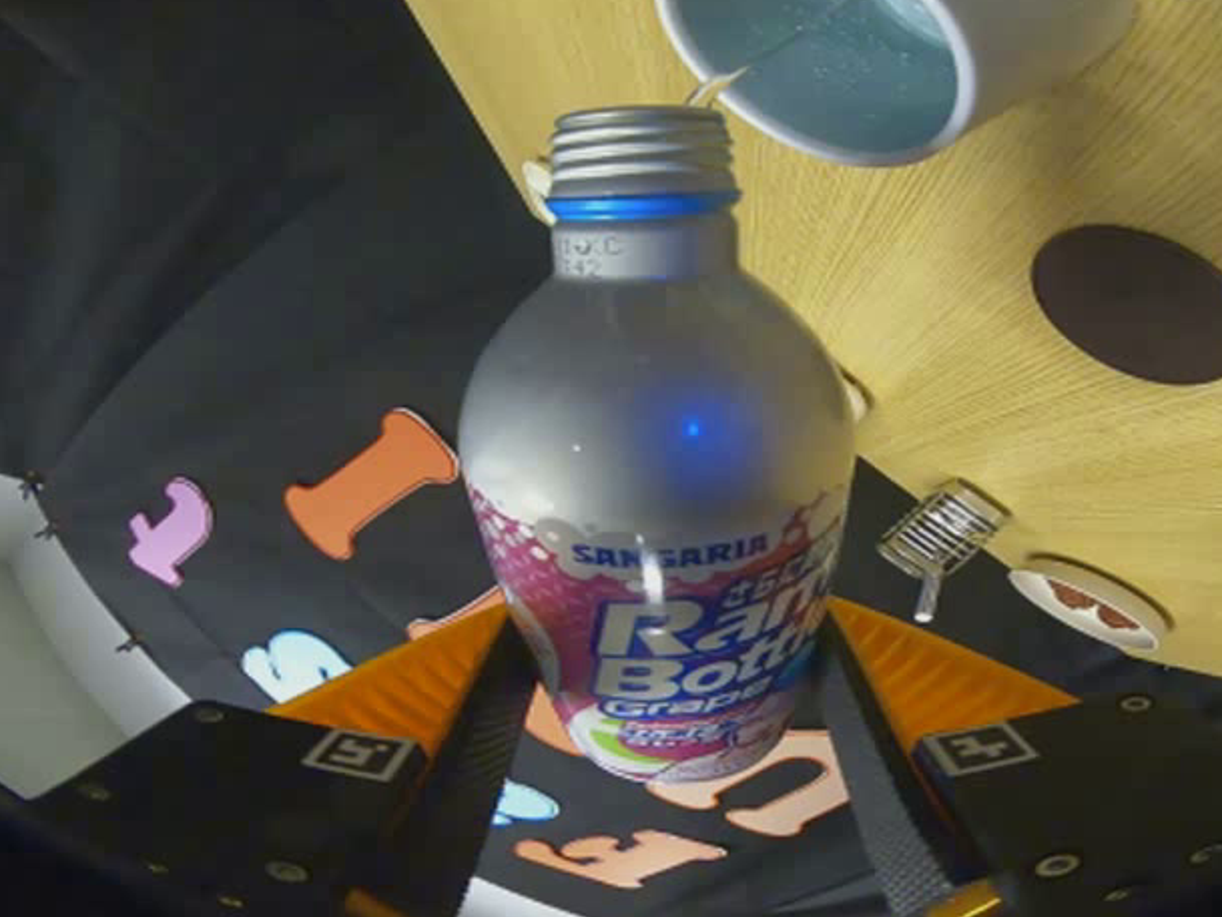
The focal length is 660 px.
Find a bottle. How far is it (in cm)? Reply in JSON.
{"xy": [657, 448], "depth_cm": 8.5}
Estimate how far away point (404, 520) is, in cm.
66.5
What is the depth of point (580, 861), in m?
0.63
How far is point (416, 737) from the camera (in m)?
0.08
